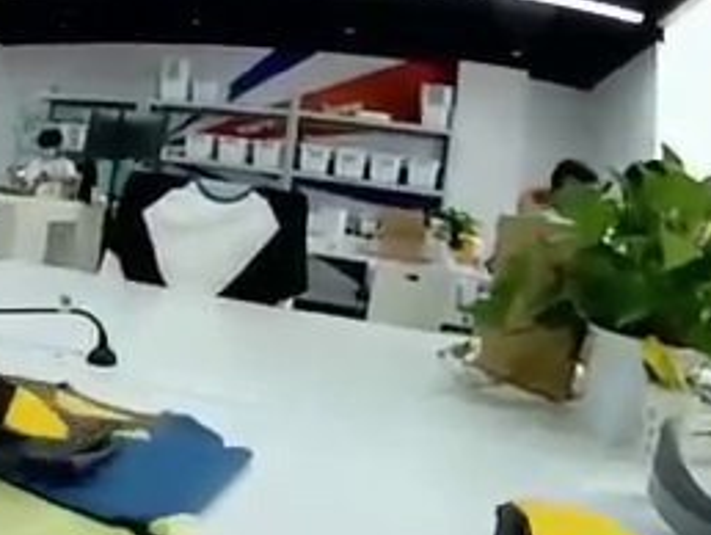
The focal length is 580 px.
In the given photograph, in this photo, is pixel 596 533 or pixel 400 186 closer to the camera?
pixel 596 533

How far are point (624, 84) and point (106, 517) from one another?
5173 mm

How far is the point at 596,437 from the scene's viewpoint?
68.2cm

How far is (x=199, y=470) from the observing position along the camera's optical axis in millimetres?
419

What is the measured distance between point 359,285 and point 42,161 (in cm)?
300.2

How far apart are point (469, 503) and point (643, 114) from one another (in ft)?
14.608

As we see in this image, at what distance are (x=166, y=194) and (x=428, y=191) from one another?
13.384 feet

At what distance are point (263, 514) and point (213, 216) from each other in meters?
1.011

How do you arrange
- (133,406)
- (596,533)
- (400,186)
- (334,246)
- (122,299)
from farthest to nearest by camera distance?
(400,186) → (334,246) → (122,299) → (133,406) → (596,533)

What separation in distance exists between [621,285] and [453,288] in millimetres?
2460

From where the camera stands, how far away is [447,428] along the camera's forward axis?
0.645 m

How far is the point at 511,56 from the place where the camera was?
209.44 inches

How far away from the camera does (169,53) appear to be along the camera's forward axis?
512.2cm

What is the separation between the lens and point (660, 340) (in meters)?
0.647

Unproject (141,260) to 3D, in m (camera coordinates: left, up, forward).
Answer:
(0.486, 0.015, 1.266)

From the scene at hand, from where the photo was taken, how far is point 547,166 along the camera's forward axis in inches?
209.42

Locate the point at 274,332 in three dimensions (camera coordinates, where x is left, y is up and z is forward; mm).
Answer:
(136, -110, 978)

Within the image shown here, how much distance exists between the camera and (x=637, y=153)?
4.173 meters

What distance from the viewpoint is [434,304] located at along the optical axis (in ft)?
10.051

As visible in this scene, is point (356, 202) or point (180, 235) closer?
point (180, 235)

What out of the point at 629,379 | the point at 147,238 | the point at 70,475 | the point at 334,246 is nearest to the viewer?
the point at 70,475

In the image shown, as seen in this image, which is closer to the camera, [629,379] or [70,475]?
[70,475]

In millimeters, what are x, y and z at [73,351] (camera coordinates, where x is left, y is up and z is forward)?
(344, -108, 654)
